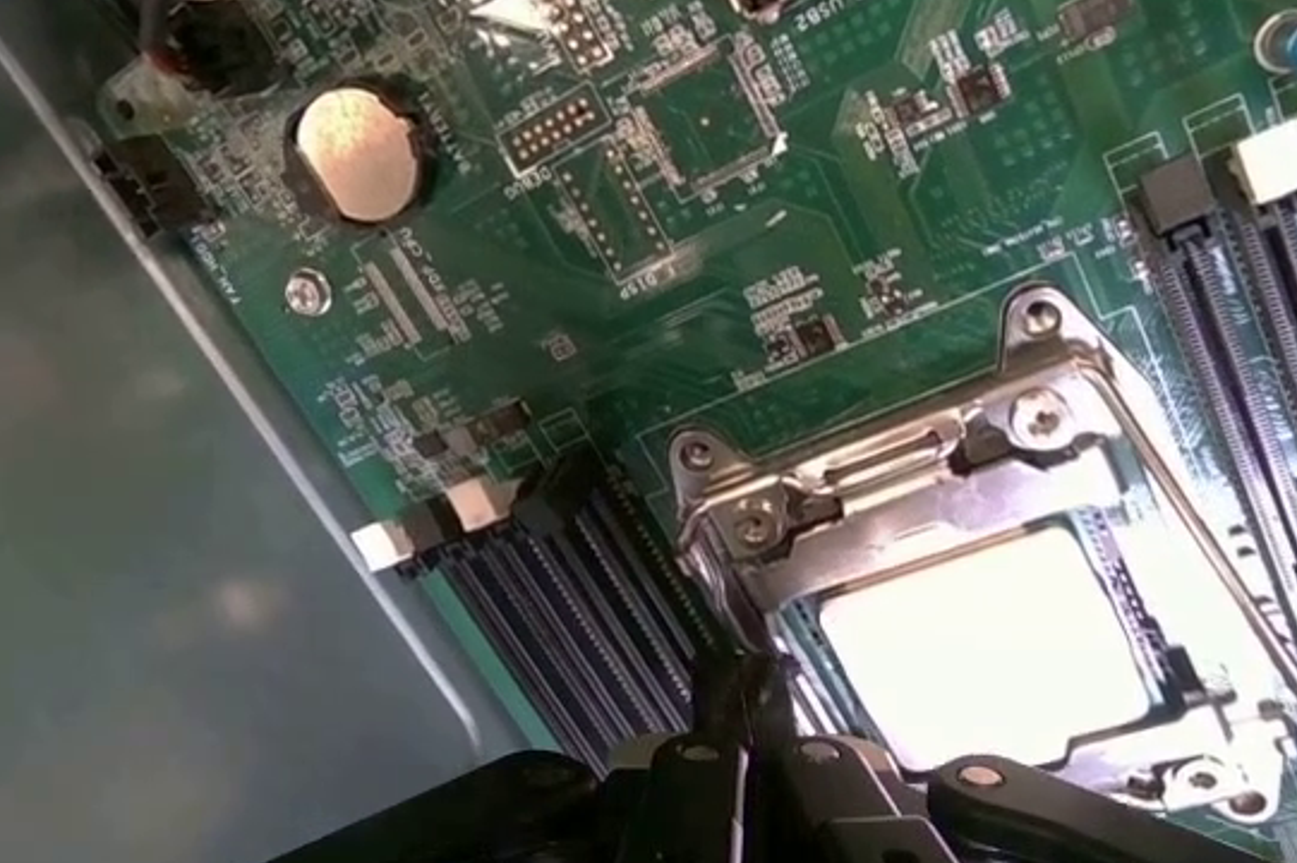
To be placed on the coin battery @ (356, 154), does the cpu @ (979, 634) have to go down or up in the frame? up
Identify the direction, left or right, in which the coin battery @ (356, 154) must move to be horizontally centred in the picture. right
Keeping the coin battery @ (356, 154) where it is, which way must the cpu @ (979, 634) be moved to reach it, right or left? left
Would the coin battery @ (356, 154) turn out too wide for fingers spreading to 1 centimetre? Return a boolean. true
